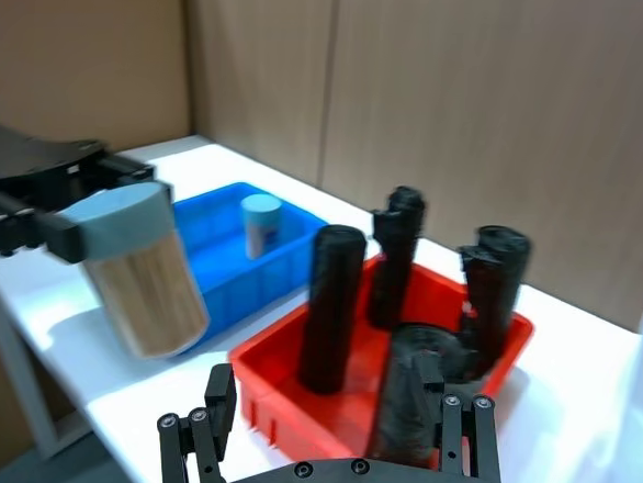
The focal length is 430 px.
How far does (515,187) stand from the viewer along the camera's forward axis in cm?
56.8

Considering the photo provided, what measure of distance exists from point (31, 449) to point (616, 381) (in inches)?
45.34

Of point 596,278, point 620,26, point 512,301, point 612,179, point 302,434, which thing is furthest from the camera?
point 596,278

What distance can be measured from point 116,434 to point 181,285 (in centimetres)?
22.7

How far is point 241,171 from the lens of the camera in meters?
0.84

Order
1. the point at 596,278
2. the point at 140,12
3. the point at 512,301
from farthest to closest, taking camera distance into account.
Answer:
the point at 140,12 > the point at 596,278 > the point at 512,301

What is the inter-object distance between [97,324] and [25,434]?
732 mm

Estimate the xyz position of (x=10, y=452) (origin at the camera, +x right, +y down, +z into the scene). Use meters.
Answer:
(-0.688, 0.468, 0.939)

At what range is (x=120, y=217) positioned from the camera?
182 millimetres

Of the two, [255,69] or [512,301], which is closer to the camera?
[512,301]

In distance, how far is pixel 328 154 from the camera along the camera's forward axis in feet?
2.48

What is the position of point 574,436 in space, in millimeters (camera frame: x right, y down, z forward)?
(232, 179, 400)

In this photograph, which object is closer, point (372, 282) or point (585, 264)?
point (372, 282)

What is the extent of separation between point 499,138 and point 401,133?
0.15m

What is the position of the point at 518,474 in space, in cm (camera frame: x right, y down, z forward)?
(16.4, 19.5, 36.4)

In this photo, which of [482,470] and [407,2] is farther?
[407,2]

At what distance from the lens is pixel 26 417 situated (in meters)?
0.91

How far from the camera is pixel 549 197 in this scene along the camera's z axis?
54.4 centimetres

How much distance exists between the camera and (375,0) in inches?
23.57

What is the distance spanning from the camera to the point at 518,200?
0.57 m

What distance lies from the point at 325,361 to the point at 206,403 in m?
0.25

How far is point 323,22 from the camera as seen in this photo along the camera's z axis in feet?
2.18

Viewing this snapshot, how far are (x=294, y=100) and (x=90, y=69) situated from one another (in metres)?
0.37
